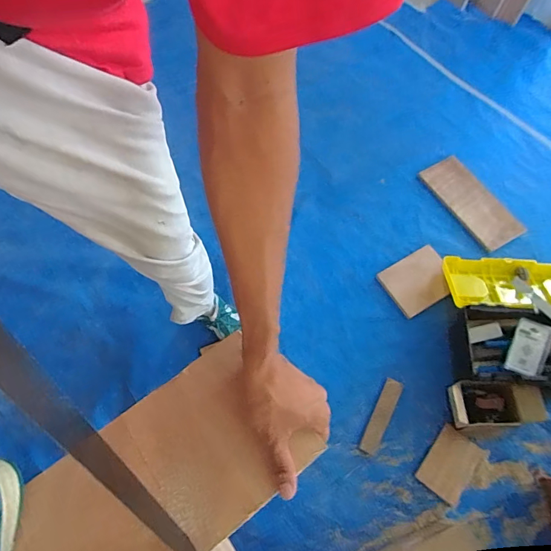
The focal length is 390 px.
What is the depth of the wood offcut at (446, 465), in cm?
105.6
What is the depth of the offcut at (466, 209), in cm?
137.1
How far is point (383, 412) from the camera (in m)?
1.11
